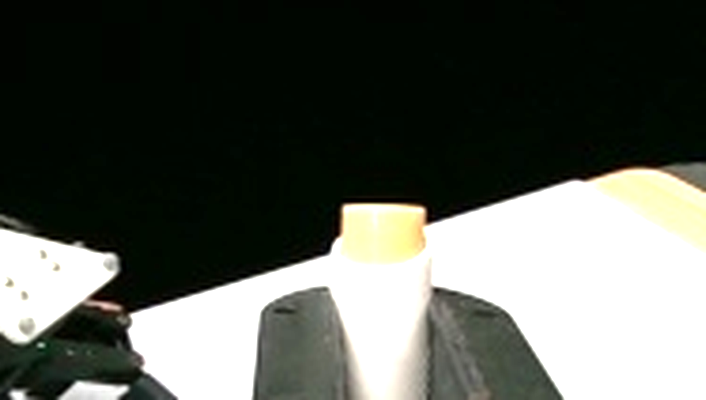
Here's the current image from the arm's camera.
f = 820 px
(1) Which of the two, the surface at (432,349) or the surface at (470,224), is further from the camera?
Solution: surface at (470,224)
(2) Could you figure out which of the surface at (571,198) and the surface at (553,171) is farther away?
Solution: surface at (553,171)
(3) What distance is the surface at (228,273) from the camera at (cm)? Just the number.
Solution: 114.7
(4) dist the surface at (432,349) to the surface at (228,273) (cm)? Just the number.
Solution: 107.0
